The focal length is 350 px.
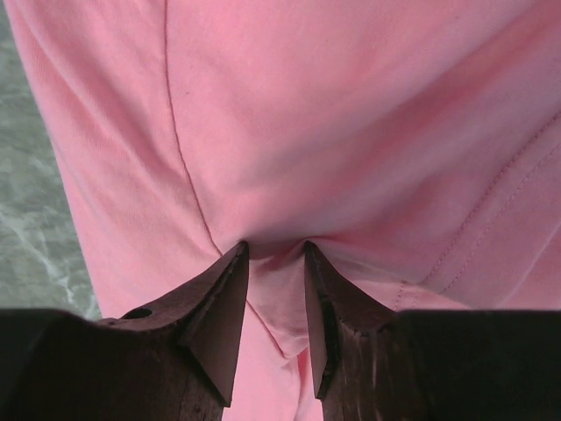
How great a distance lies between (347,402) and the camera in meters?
0.06

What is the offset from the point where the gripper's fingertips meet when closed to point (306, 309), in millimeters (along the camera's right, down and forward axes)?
(14, 25, 2)

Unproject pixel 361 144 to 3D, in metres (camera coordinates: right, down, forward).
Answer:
(0.027, -0.023, 0.124)

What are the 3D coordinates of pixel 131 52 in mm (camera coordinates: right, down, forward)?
(-55, -55, 120)

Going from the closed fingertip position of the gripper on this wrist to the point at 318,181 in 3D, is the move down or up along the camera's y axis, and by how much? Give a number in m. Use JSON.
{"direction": "up", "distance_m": 0.029}

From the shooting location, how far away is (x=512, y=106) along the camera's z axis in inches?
4.28

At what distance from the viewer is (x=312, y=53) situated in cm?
11.1

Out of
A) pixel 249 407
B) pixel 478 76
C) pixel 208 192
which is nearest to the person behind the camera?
pixel 478 76

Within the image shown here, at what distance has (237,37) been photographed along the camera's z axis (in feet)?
0.37

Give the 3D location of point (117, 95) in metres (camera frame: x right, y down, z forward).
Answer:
(-0.063, -0.042, 0.128)

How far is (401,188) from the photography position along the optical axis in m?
0.13

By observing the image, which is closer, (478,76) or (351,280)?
(478,76)

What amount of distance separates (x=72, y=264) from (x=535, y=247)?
21.4 centimetres

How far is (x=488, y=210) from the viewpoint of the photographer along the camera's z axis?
0.413ft

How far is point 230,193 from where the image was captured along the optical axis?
137 millimetres

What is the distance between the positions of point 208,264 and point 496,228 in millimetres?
118

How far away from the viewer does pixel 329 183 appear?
130 mm

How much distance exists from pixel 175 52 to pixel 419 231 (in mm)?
111

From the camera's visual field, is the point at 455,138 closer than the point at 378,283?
Yes

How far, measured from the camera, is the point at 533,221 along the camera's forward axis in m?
0.12

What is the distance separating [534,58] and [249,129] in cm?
9.2

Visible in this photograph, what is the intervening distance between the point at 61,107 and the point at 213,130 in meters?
0.06

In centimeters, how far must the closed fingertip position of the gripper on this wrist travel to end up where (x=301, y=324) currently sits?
3.9

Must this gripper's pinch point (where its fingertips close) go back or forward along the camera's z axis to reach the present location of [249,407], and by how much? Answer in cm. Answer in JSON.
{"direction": "forward", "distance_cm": 5.4}

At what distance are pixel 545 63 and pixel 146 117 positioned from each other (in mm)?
134

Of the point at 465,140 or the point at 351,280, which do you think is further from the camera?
the point at 351,280

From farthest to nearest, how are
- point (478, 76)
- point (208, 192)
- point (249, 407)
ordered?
point (249, 407) → point (208, 192) → point (478, 76)
